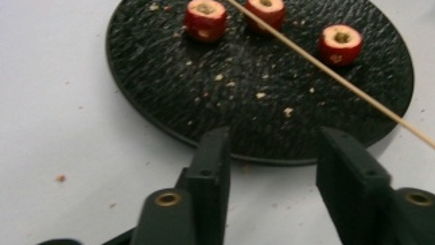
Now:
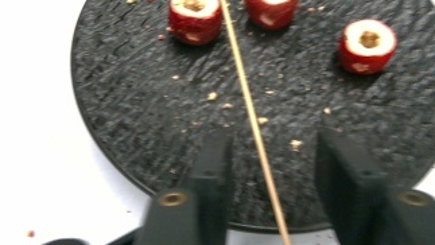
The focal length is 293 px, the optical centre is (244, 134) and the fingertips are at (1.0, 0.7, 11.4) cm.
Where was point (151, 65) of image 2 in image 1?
[169, 53]
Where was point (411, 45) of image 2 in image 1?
[374, 46]
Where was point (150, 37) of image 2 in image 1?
[167, 35]
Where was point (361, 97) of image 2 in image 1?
[338, 82]
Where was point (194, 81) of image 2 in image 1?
[204, 67]
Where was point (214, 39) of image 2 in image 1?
[219, 39]
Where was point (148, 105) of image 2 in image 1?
[168, 79]
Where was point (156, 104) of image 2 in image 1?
[174, 79]
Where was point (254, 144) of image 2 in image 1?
[254, 111]
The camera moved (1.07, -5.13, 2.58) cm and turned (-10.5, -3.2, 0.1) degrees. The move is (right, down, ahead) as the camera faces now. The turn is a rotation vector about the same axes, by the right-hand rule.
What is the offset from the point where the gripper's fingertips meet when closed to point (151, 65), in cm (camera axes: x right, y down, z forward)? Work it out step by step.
In image 1: (169, 53)
Lens distortion: small
With the camera's turn undone = (169, 53) rotated by (10.5, 3.2, -0.1) degrees = (181, -7)
Shift in y = -7 - 65 = -72 px
Pixels from centre = -7 - 134 = -141 px
Depth = (focal length × move down - pixels from centre × move ahead) / shift = (293 × (-5.13) - (-141) × 2.58) / (-72) = (-1503.09 - (-363.78)) / (-72) = -1139.31 / (-72) = 15.8 cm
Right of the camera = (x - centre x) × depth / focal length = (151 - 244) × 15.8 / 293 = -5.0 cm
Down from the camera = (y - centre y) × depth / focal length = (65 - 134) × 15.8 / 293 = -3.7 cm
Offset = (right, down, depth) - fingertips = (-5.0, -3.7, 15.8) - (1.0, 0.7, 11.4) = (-6.0, -4.4, 4.4) cm
Between the fingers? no
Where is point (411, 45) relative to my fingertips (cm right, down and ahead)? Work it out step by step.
In image 1: (374, 46)
Lens distortion: small
With the camera's turn undone = (374, 46) rotated by (10.5, 3.2, -0.1) degrees = (405, -21)
Shift in y = -21 - 45 = -66 px
Pixels from centre = -21 - 134 = -155 px
Depth = (focal length × move down - pixels from centre × move ahead) / shift = (293 × (-5.13) - (-155) × 2.58) / (-66) = (-1503.09 - (-399.9)) / (-66) = -1103.19 / (-66) = 16.7 cm
Right of the camera ≈ 9.6 cm
Down from the camera ≈ -5.2 cm
Offset = (right, down, depth) - fingertips = (9.6, -5.2, 16.7) - (1.0, 0.7, 11.4) = (8.6, -5.9, 5.3) cm
Between the fingers? no
